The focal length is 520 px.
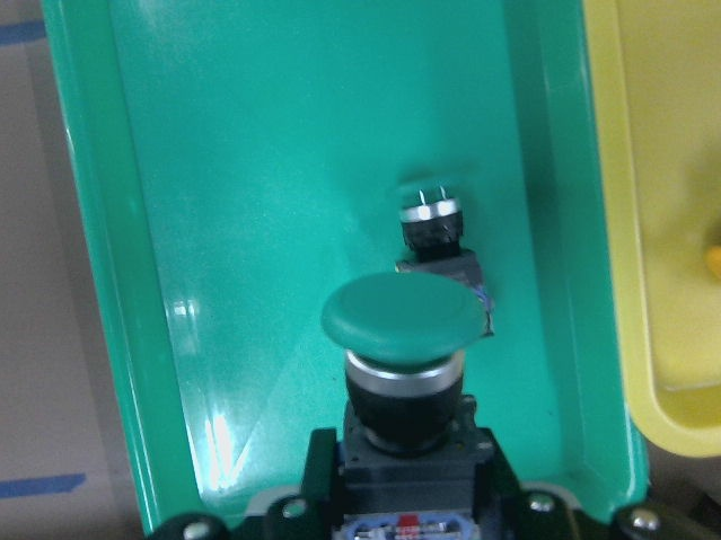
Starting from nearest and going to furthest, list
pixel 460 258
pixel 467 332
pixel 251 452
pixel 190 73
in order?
pixel 467 332, pixel 460 258, pixel 190 73, pixel 251 452

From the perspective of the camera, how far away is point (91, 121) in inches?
9.89

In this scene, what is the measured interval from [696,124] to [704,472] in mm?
184

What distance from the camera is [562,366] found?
274mm

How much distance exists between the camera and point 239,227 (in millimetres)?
270

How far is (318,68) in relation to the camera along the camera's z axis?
0.26 metres

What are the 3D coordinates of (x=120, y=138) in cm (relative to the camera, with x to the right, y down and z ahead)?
(-11.9, -6.5, 26.0)

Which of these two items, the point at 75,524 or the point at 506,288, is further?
the point at 75,524

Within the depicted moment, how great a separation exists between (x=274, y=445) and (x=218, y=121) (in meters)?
0.17

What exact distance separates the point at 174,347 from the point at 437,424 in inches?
7.46

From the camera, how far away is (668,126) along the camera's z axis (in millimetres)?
260

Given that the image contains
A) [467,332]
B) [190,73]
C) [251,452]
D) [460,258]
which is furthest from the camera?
[251,452]

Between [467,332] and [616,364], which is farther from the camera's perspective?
[616,364]

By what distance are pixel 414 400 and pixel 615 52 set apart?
7.62 inches

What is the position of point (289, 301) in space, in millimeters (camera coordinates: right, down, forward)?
(-37, 16, 273)

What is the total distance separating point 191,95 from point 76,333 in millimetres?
140

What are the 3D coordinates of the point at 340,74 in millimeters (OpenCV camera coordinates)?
(-10, -97, 261)

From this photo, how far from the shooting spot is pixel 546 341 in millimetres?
273

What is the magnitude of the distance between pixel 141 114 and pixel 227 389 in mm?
148

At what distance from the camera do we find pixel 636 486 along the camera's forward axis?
0.835ft

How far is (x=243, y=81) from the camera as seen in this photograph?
0.26m

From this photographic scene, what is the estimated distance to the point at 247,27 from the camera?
25.9cm

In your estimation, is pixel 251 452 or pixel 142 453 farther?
pixel 251 452
